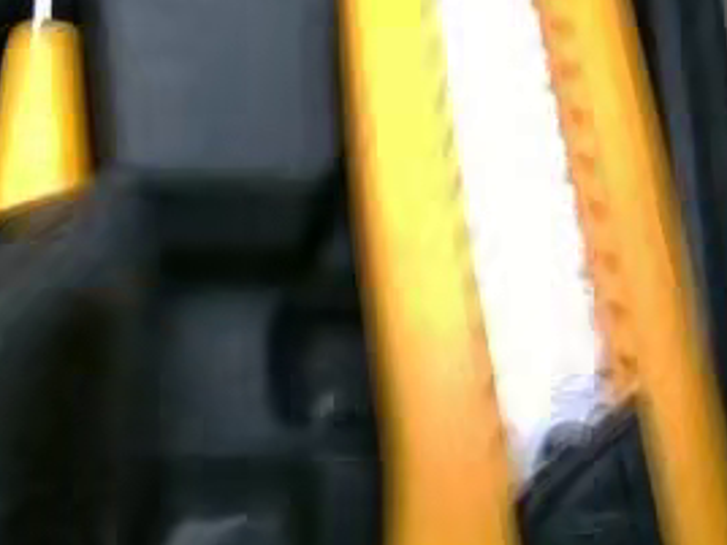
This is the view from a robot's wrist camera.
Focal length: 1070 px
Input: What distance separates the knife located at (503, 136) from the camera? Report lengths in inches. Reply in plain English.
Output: 4.1 in, roughly.
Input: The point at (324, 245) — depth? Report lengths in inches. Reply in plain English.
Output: 4.5 in.
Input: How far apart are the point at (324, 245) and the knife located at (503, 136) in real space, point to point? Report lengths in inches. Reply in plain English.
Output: Around 0.9 in, point to point.
